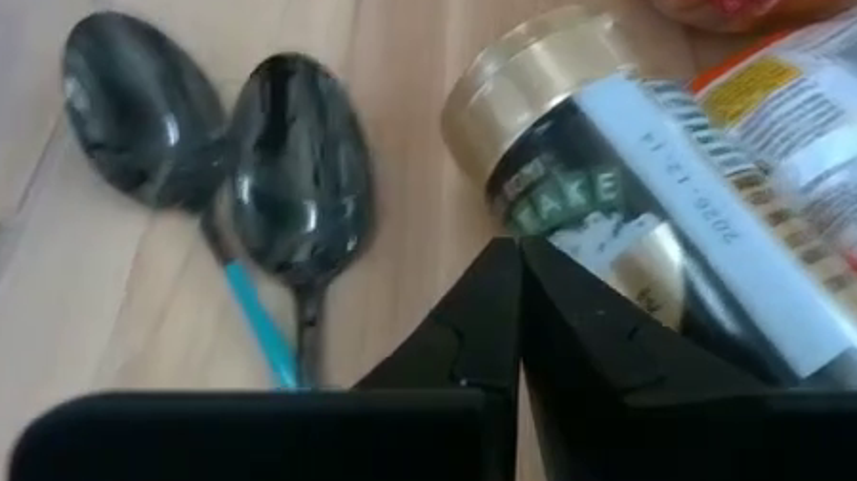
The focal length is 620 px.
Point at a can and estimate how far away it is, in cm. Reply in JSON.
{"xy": [588, 144], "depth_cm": 13.2}
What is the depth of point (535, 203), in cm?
13.7
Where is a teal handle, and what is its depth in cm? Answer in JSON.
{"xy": [266, 333], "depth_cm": 16.3}
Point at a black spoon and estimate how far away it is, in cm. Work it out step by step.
Pixel: (300, 186)
Edges: (235, 224), (372, 214)
Span in pixels = √((372 − 235)² + (224 − 214)²) = 137 px
Physical span ≈ 3.6 cm
Distance from the camera = focal length × physical span / span in pixels = 620 × 3.6 / 137 = 16.3 cm
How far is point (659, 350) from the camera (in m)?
0.066
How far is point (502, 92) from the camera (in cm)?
14.8
